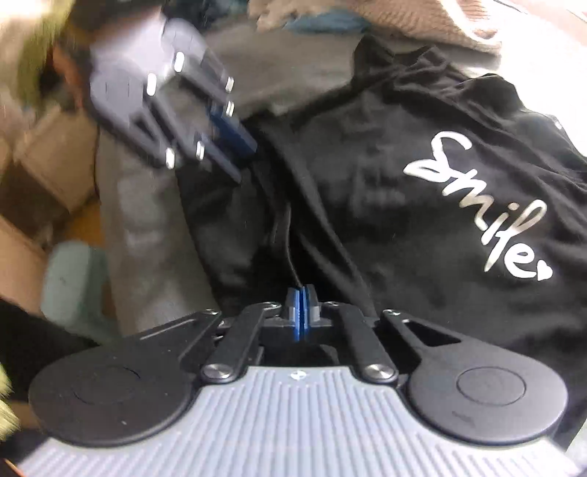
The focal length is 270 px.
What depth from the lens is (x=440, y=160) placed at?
0.713 ft

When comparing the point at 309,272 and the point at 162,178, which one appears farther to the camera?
the point at 162,178

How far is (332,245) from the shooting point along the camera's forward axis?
0.19 meters

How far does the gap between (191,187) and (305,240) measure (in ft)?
0.46

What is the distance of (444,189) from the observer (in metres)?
0.20

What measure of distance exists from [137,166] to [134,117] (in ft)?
0.85

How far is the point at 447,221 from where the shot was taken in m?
0.19

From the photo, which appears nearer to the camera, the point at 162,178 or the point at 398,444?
the point at 398,444

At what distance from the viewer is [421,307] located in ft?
0.57

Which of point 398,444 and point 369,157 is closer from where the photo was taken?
point 398,444

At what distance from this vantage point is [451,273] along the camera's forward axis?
175 mm

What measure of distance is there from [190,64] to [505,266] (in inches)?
11.28

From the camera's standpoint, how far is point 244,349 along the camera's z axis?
0.228 ft

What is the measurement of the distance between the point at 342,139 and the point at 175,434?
0.26 m

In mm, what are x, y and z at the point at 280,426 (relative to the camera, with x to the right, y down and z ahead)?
(-4, 35, 44)

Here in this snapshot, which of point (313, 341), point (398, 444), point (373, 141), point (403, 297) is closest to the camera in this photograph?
point (398, 444)

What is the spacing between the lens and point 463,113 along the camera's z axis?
9.30 inches

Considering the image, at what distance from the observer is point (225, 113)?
19.3cm

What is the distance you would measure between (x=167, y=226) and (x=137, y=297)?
0.275 ft

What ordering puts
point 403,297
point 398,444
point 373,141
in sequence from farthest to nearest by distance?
point 373,141 → point 403,297 → point 398,444

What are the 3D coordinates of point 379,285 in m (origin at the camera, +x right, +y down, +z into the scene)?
(0.057, 0.031, 0.187)

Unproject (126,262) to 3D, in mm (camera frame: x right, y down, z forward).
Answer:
(-192, 23, 259)

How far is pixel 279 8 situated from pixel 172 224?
549 millimetres
